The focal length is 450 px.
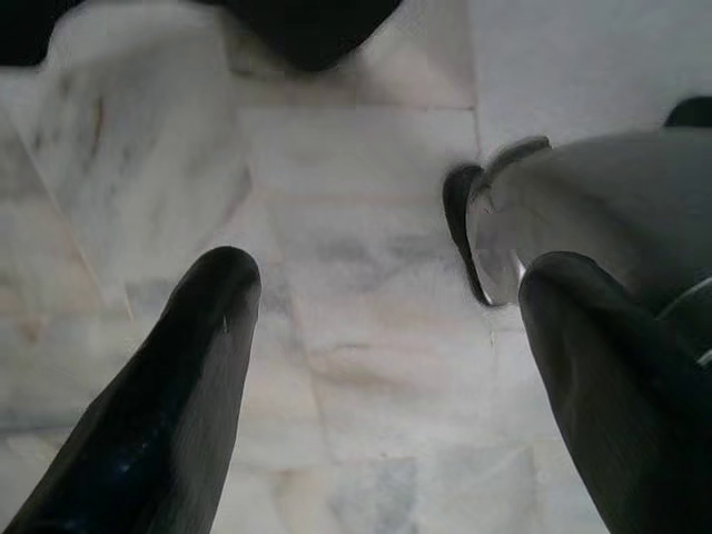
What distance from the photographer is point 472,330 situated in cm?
57.0

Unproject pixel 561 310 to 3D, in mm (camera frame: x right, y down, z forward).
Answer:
(38, 8, 84)

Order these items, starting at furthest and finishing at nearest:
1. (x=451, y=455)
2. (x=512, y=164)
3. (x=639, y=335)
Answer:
1. (x=451, y=455)
2. (x=512, y=164)
3. (x=639, y=335)

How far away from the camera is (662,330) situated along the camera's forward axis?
0.068m

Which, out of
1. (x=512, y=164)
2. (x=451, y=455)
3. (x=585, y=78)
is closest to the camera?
(x=512, y=164)

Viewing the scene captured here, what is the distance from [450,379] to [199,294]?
555mm

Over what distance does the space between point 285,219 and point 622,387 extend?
511 mm

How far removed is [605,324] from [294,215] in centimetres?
50.0

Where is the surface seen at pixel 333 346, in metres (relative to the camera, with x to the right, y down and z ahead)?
(-0.034, 0.104, 0.594)

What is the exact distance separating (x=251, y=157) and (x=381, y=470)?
1.529ft

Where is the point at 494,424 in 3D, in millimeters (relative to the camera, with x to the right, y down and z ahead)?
(183, 211, 603)

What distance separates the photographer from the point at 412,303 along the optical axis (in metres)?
0.567

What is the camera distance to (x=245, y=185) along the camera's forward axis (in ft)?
1.800

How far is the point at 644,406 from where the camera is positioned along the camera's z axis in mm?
61

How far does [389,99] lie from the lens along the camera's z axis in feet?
1.658

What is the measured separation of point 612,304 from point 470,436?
0.594 m

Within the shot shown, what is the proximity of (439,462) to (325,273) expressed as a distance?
0.317m

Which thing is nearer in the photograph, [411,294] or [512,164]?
[512,164]

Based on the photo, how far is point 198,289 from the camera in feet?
0.257

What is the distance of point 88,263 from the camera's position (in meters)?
0.648

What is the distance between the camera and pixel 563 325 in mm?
82

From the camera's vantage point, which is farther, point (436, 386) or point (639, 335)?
point (436, 386)
